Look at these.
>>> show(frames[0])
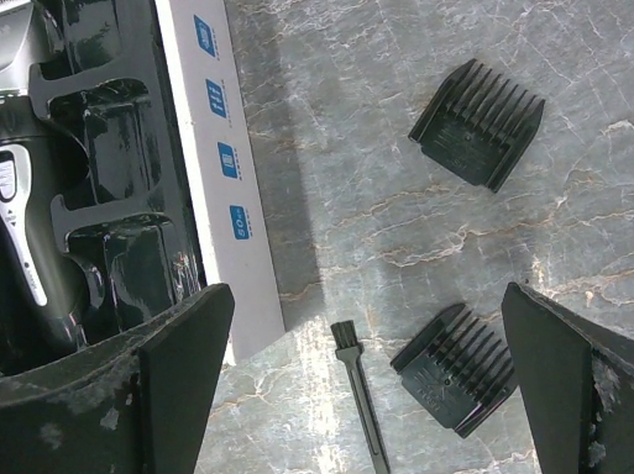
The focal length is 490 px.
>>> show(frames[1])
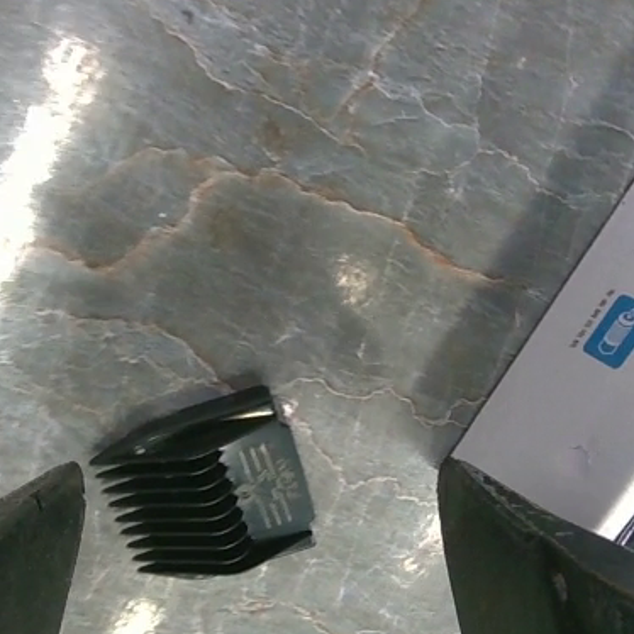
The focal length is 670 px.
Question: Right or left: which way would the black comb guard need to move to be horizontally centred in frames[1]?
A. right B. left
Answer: A.

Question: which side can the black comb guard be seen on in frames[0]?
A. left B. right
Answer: B.

